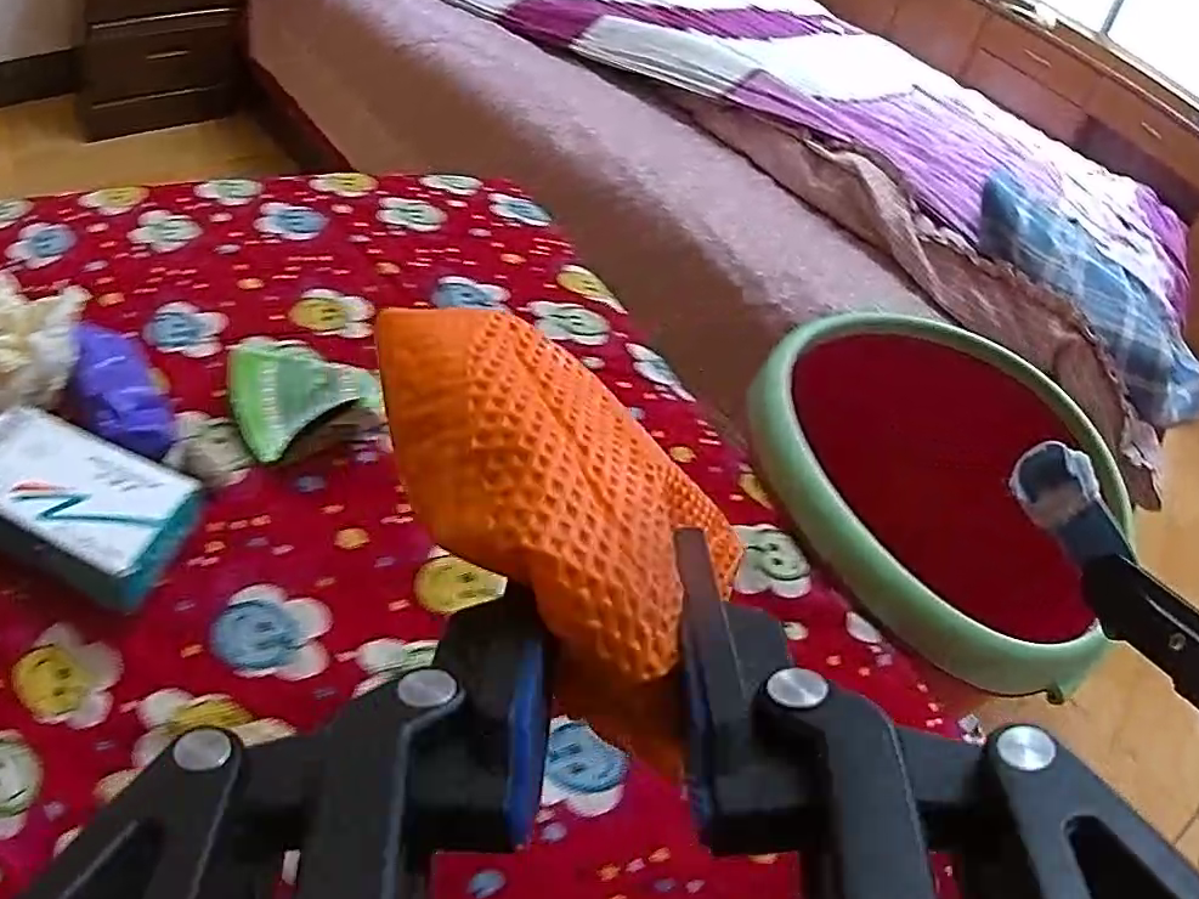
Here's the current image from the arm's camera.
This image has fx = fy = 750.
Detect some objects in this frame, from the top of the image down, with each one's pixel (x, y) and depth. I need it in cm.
- purple plastic wrapper: [116, 397]; 22.8 cm
- green plastic wrapper: [287, 400]; 27.4 cm
- green round bin: [891, 444]; 48.0 cm

